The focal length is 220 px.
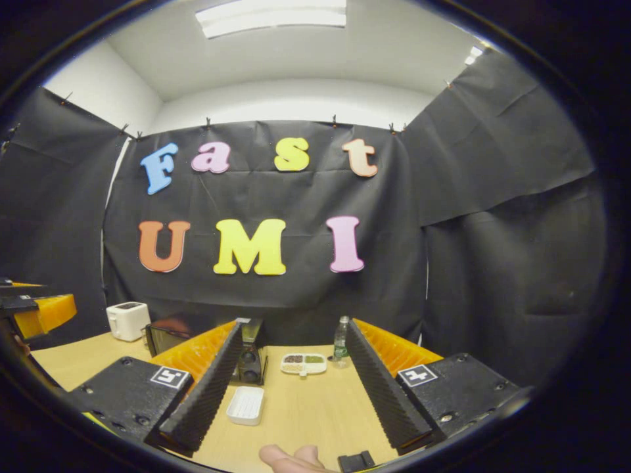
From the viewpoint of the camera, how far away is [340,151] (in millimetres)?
1158

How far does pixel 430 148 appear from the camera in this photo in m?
0.965

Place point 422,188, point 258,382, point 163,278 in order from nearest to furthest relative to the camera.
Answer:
point 258,382
point 163,278
point 422,188

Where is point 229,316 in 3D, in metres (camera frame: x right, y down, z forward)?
(-0.389, 0.424, 0.868)

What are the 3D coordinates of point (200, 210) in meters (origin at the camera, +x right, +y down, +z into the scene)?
(-0.585, -0.157, 0.976)

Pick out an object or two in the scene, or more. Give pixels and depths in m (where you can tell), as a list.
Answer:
- table (309, 420)
- oven (168, 336): 0.470 m
- empty white tray (246, 404)

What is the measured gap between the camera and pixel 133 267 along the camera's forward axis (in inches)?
32.30

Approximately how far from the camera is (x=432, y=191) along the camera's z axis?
3.329 ft

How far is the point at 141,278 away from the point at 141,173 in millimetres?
719

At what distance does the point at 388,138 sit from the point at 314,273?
3.520 feet

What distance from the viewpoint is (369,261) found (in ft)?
3.473

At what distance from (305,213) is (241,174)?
1.388 ft

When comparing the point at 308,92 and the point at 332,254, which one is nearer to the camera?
the point at 332,254

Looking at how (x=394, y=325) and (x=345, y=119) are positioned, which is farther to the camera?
(x=345, y=119)

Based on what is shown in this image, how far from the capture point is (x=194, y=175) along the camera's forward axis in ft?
3.269

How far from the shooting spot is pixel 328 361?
66.3 cm

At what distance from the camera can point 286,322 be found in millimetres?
914

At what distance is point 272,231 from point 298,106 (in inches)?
42.27
